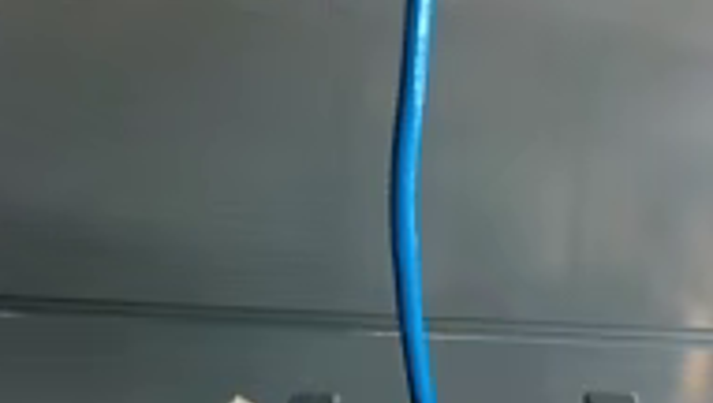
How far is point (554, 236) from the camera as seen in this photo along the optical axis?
222mm

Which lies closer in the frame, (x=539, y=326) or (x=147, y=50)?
(x=539, y=326)

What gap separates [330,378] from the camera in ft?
0.772

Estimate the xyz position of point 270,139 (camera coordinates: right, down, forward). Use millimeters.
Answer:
(-18, -13, 238)

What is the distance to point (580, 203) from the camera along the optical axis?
0.723ft

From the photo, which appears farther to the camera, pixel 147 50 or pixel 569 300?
pixel 147 50

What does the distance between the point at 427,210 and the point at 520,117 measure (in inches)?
1.04

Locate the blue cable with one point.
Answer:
[412,177]

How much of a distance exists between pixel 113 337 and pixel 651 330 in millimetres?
116

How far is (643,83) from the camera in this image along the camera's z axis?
0.216 m

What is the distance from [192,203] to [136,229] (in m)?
0.014

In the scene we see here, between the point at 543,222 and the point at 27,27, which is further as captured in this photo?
the point at 27,27

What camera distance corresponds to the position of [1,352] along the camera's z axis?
25.6 centimetres

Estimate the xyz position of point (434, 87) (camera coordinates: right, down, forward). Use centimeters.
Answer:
(1.6, -2.3, 22.8)

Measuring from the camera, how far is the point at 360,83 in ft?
0.761

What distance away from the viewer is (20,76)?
253mm

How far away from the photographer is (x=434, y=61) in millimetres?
228
